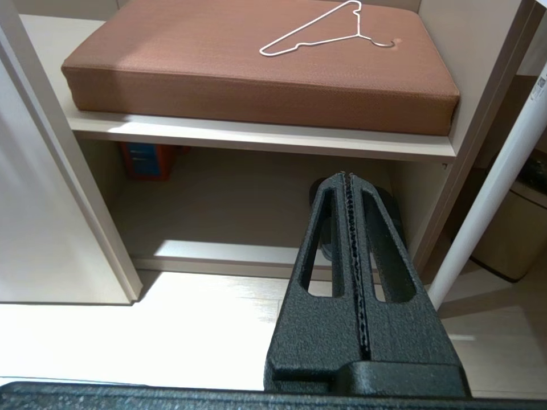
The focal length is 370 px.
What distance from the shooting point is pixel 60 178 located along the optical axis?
632mm

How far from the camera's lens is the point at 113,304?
2.974 feet

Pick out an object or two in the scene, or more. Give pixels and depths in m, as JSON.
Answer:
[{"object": "bin", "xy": [531, 216], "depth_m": 0.781}]

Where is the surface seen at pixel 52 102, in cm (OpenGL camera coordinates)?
(-32.7, 15.3, -57.7)

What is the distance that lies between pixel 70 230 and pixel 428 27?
2.828 ft

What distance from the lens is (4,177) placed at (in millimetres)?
637

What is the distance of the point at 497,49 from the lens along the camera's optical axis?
0.493 metres

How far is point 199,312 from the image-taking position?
0.892m

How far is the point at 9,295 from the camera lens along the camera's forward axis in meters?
0.887

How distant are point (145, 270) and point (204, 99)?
0.513m

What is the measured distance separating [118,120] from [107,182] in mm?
371

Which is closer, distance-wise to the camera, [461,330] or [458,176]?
[458,176]

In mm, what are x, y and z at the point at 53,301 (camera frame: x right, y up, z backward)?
(-506, -223, -897)

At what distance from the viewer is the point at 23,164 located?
0.615 metres

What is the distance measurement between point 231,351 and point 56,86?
650 millimetres

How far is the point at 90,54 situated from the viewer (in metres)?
0.666
